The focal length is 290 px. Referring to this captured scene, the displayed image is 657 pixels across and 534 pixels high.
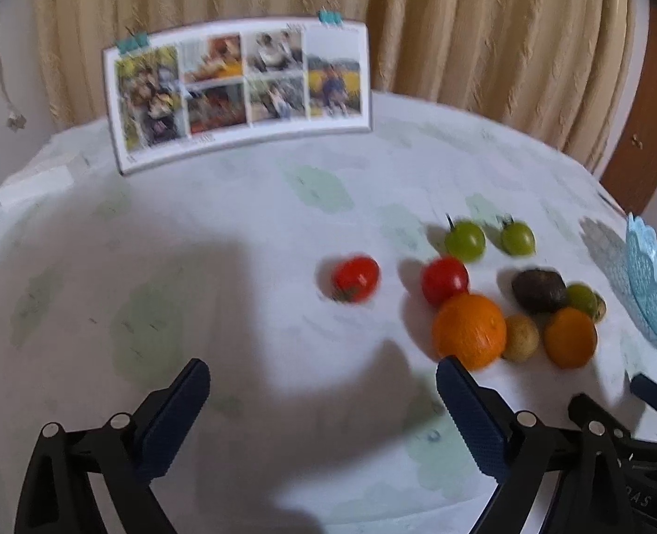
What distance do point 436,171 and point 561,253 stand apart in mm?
152

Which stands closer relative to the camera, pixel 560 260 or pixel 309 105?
pixel 560 260

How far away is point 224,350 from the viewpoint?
127mm

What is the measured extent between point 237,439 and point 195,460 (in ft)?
0.07

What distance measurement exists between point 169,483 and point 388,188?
24.8 cm

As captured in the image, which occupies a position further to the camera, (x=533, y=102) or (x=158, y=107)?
(x=533, y=102)

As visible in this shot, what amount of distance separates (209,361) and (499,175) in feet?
1.15

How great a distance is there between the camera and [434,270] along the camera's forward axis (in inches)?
5.85

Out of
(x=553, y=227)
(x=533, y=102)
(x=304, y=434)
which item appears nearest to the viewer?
(x=304, y=434)

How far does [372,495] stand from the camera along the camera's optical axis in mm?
89

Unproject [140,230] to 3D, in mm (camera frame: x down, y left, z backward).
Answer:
(-28, 137, -177)

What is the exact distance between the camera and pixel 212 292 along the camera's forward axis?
0.486ft

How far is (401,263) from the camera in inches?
6.94

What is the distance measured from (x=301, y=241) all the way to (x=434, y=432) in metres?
0.13

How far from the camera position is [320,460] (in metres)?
0.10

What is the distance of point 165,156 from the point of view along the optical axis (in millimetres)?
240

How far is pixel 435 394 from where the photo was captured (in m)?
0.12

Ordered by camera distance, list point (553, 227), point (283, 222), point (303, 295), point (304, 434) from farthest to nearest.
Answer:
point (553, 227), point (283, 222), point (303, 295), point (304, 434)

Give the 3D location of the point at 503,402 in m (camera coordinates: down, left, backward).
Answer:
(0.042, -0.056, -0.071)

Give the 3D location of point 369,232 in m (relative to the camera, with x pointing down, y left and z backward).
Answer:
(-0.024, -0.028, -0.193)

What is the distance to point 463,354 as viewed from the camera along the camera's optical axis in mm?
115

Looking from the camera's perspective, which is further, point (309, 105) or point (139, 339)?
point (309, 105)

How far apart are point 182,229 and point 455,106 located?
2.701ft
